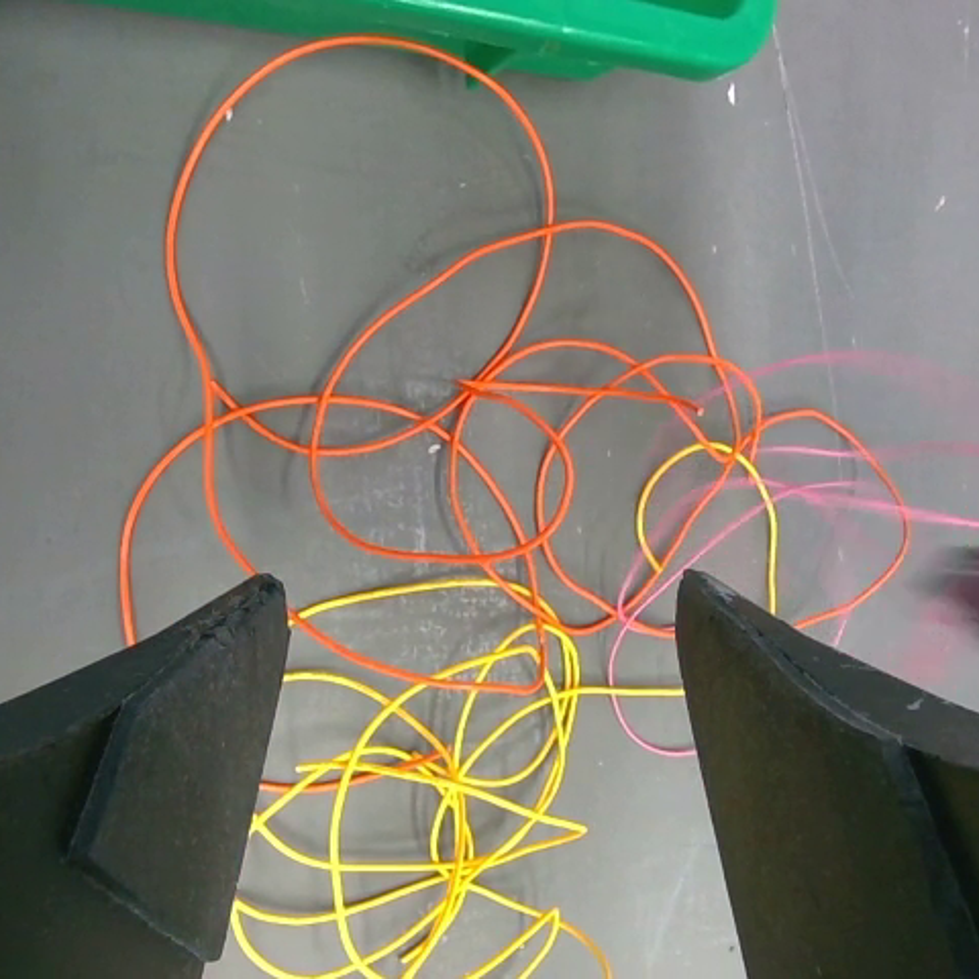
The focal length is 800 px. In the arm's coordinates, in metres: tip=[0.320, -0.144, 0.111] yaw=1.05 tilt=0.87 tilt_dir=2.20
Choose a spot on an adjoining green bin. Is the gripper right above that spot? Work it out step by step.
Adjoining green bin: at (574, 39)
Going straight down, the gripper lands at: (342, 528)
Gap right in the picture ≈ 0.037 m
Gap up in the picture ≈ 0.118 m
Picture right, in the arm's axes = (cos(yaw), sin(yaw)) = (cos(1.05), sin(1.05)) = (0.498, 0.867)
Picture up, in the arm's axes = (-sin(yaw), cos(yaw)) = (-0.867, 0.498)
Move = gap right × picture right + gap up × picture up = 0.037 × (0.498, 0.867) + 0.118 × (-0.867, 0.498) = (-0.084, 0.091) m
New position = tip + move = (0.320, -0.144) + (-0.084, 0.091) = (0.236, -0.053) m
Length of the move = √((-0.084)² + 0.091²) = 0.124 m
Lined up (within 0.02 m)? 0.124 ≥ 0.02, so no
